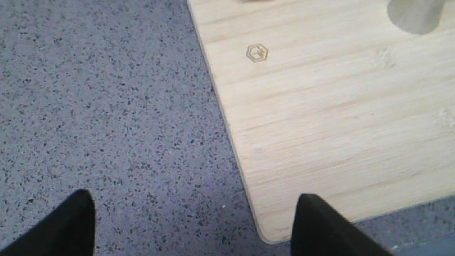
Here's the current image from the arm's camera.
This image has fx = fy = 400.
> To move the jigger away from the middle of the image, do I slide it left or right?
[a] left [b] right
b
> Judging by the camera image, is 'the gripper is not to the right of the jigger' false or true?
[a] false [b] true
b
